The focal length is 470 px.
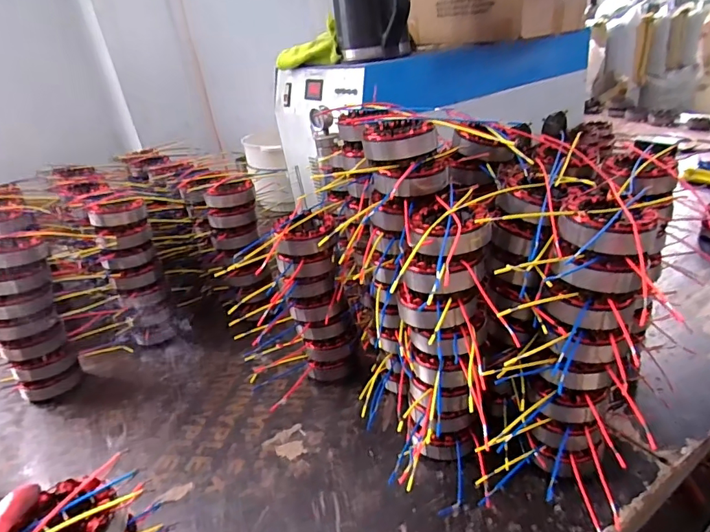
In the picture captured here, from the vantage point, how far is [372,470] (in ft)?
1.879

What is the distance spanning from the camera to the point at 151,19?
4.609ft

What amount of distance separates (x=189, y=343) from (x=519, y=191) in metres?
0.657

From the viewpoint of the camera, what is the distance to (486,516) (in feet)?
1.623

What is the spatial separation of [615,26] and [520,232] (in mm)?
2489

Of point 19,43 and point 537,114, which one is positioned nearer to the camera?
point 537,114

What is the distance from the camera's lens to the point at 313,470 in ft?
1.938

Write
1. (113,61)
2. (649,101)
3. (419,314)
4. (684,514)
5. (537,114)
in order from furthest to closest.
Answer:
(649,101)
(113,61)
(537,114)
(684,514)
(419,314)

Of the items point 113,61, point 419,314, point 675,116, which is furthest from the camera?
point 675,116

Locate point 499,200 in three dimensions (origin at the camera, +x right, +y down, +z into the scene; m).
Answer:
(0.168, -0.076, 0.529)

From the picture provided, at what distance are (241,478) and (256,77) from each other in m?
1.291

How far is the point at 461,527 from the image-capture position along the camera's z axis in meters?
0.490

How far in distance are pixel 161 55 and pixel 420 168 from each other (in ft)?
4.115

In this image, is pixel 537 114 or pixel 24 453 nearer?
pixel 24 453

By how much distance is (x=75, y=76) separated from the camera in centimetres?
189.4

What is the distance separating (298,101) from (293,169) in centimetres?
17.6

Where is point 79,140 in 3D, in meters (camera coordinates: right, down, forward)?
(-1.097, -0.506, 1.963)

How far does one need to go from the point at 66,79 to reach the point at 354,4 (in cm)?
150.7

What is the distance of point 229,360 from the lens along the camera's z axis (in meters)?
0.817

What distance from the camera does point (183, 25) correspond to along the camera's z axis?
4.742ft

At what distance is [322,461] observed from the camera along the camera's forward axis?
1.971ft

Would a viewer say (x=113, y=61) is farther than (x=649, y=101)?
No

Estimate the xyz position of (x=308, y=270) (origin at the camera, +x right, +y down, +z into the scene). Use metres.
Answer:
(-0.063, 0.006, 0.652)
